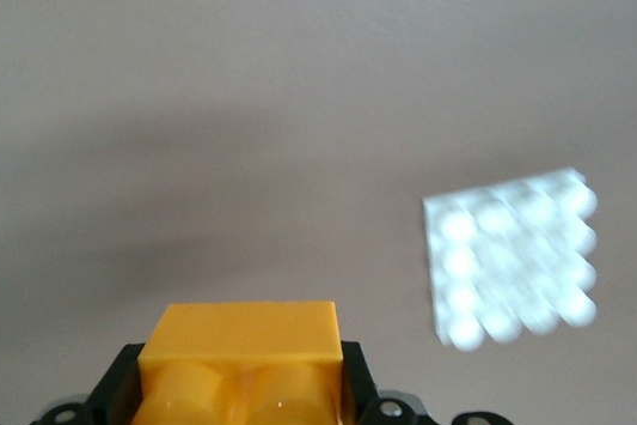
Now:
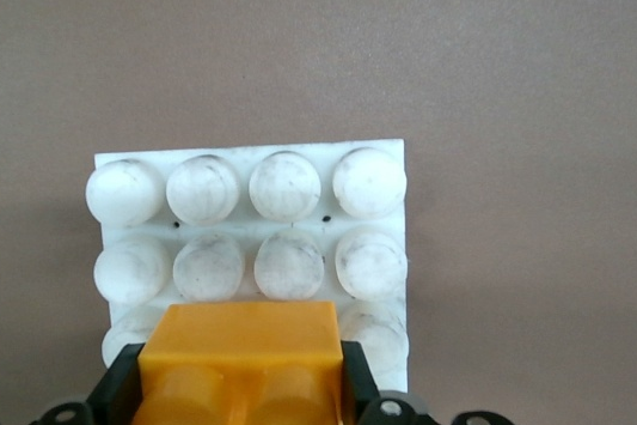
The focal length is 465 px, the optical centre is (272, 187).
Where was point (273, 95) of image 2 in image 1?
[516, 160]
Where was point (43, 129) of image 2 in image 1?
[394, 196]
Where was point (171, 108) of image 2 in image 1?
[463, 174]
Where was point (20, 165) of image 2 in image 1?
[381, 217]
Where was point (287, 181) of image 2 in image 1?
[541, 208]
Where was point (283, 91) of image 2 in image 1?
[521, 158]
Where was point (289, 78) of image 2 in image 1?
[524, 151]
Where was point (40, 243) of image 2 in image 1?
[391, 256]
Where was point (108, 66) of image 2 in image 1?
[429, 158]
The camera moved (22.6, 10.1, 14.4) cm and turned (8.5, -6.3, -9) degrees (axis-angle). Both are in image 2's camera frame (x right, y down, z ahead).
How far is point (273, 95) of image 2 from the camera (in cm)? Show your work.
Match in image 1: (516, 160)
Lens distortion: small
Without the rotation = (516, 160) rotated by (-8.5, 6.3, 9) degrees = (584, 275)
Disparity in x = 584 − 273 = 311 px
Pixels from centre = 584 − 272 = 312 px
Depth = (focal length × move right − pixels from centre × move ahead) / disparity = (465 × 22.6 − 312 × 14.4) / 311 = (10509 − 4492.8) / 311 = 6016.2 / 311 = 19.3 cm
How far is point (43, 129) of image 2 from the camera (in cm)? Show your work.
Match in image 1: (394, 196)
Lens distortion: small
Without the rotation = (394, 196) rotated by (-8.5, 6.3, 9) degrees = (444, 291)
Disparity in x = 444 − 43 = 401 px
Pixels from centre = 444 − 272 = 172 px
Depth = (focal length × move right − pixels from centre × move ahead) / disparity = (465 × 22.6 − 172 × 14.4) / 401 = (10509 − 2476.8) / 401 = 8032.2 / 401 = 20.0 cm
